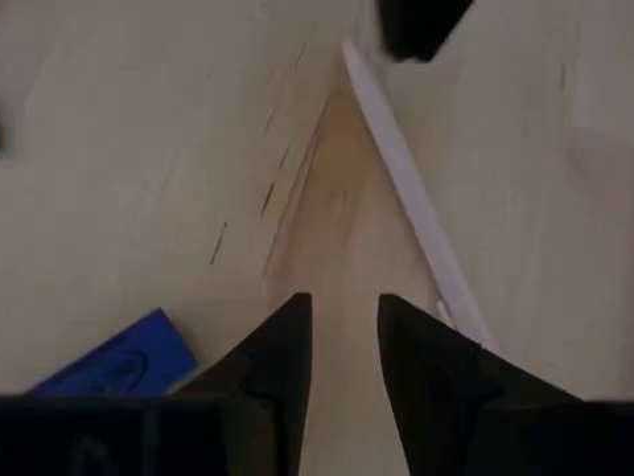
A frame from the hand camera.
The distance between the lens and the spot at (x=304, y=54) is 15 cm.
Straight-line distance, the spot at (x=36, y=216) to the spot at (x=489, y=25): 18 cm.
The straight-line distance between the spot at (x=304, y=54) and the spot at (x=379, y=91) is 3 cm.
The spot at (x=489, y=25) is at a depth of 17 cm.
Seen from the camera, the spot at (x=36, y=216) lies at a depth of 13 cm.
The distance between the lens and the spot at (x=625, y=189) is 17 cm.
